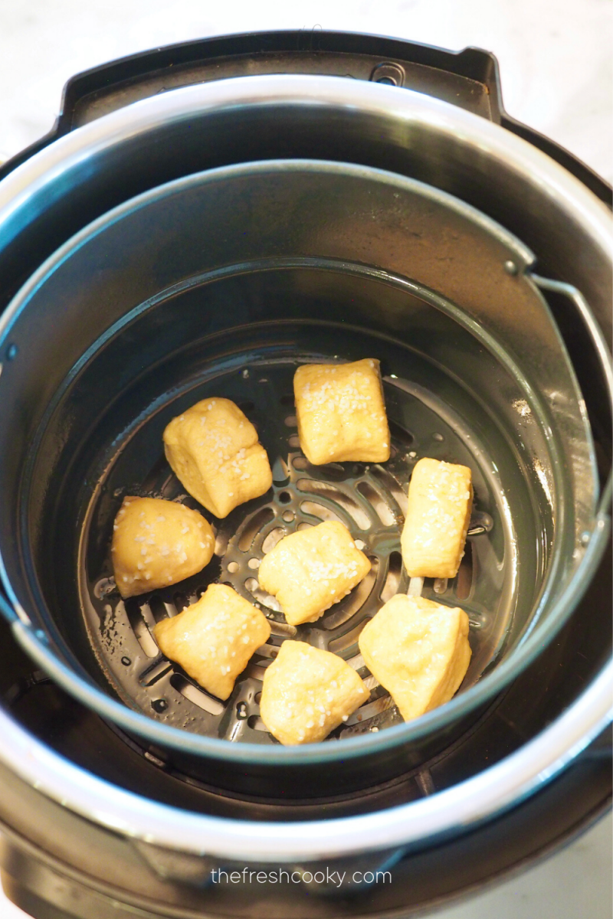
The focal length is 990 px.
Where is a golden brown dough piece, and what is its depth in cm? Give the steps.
Location: (417, 652)
Endpoints: (404, 593), (429, 711)
Span in the image = sqrt((429 - 404)^2 + (711 - 593)^2) = 121 px
Real span: about 4.4 cm
Depth = focal length * real span / span in the image = 990 * 4.4 / 121 = 36.0 cm
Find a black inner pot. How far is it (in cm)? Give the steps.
Location: (257, 377)
Endpoints: (33, 575), (522, 395)
Span in the image = sqrt((522 - 33)^2 + (575 - 395)^2) = 521 px
Real span: about 21.1 cm
Depth = focal length * real span / span in the image = 990 * 21.1 / 521 = 40.1 cm
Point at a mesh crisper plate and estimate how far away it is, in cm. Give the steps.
Location: (282, 518)
Endpoints: (87, 613), (499, 481)
Span in the image = sqrt((499 - 87)^2 + (613 - 481)^2) = 433 px
Real span: about 17.5 cm
Depth = focal length * real span / span in the image = 990 * 17.5 / 433 = 40.0 cm
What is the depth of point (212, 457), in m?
0.38
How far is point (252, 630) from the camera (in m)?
0.37
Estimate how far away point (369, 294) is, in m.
0.40
